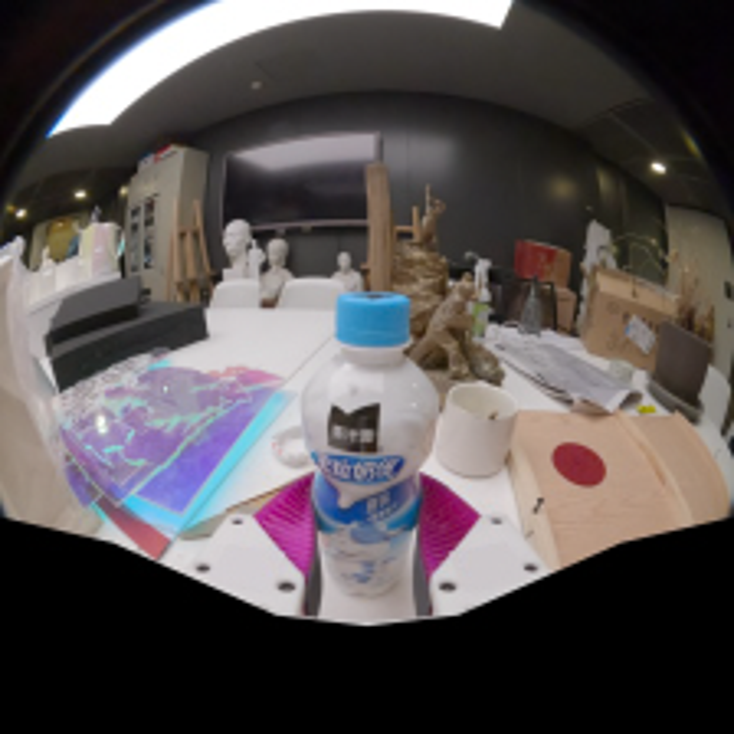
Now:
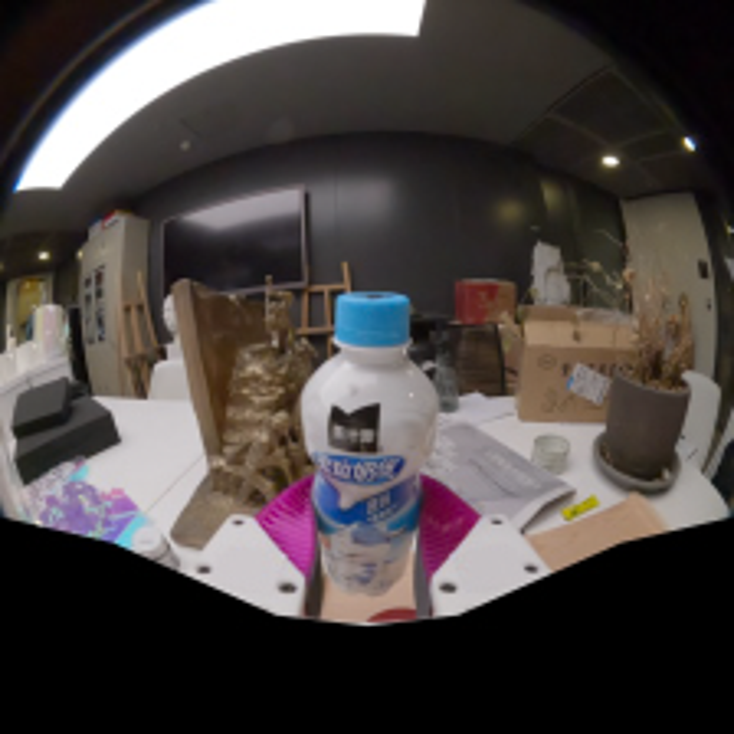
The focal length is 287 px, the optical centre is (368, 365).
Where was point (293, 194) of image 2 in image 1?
[368, 139]
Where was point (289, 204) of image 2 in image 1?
[364, 148]
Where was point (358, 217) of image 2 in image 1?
[430, 169]
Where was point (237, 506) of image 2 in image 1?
hidden
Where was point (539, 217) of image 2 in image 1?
[593, 200]
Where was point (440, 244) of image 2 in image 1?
[505, 205]
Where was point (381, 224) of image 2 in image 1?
[451, 178]
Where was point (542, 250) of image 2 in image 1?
[595, 229]
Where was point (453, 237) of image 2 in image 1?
[517, 201]
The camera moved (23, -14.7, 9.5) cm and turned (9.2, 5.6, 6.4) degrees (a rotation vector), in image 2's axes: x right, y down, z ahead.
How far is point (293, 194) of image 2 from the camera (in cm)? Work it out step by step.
Match in image 1: (368, 139)
Lens distortion: too large to triangulate
Depth ~ 202.6 cm
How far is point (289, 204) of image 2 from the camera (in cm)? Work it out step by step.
Match in image 1: (364, 148)
Lens distortion: too large to triangulate
Depth ~ 204.4 cm
